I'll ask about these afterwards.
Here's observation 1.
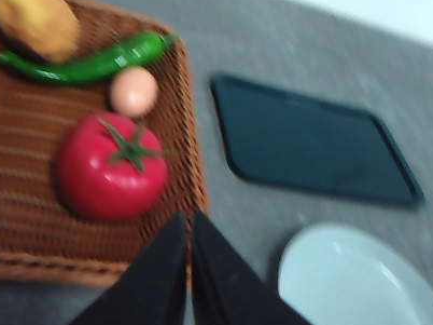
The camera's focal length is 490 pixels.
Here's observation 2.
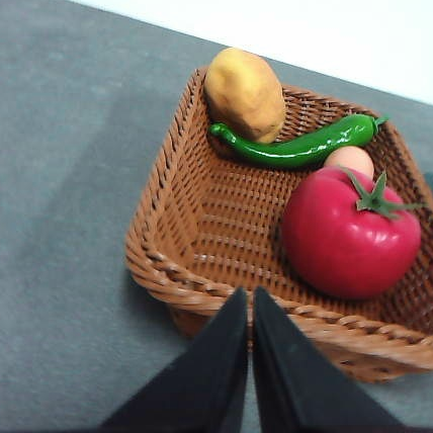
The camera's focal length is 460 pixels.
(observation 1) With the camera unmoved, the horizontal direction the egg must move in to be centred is right.
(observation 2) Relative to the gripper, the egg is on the right.
